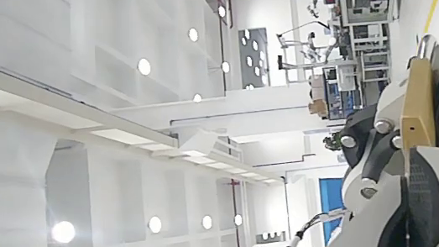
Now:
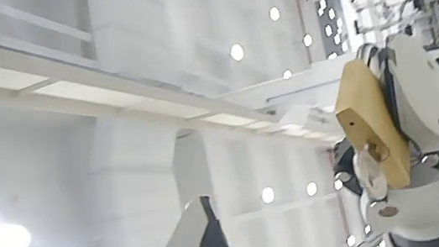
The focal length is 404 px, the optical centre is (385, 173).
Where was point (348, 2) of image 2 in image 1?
[275, 36]
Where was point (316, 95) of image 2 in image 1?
[227, 124]
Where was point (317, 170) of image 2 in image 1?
[216, 203]
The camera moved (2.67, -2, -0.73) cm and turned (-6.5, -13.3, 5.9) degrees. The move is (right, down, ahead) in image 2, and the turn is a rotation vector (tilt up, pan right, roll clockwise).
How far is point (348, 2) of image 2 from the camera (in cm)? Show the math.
Match in image 1: (275, 36)
Lens distortion: small
With the camera's turn undone = (275, 36) rotated by (6.5, 13.3, -5.9) degrees = (353, -3)
Disparity in x = 353 - 348 = 5 px, too small to triangulate
Depth by eye ≈ 677.7 cm
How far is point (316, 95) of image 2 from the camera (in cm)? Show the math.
Match in image 1: (227, 124)
Lens distortion: small
With the camera's turn undone = (227, 124) rotated by (6.5, 13.3, -5.9) degrees = (320, 92)
Disparity in x = 320 - 316 = 4 px, too small to triangulate
Depth by eye ≈ 556.5 cm
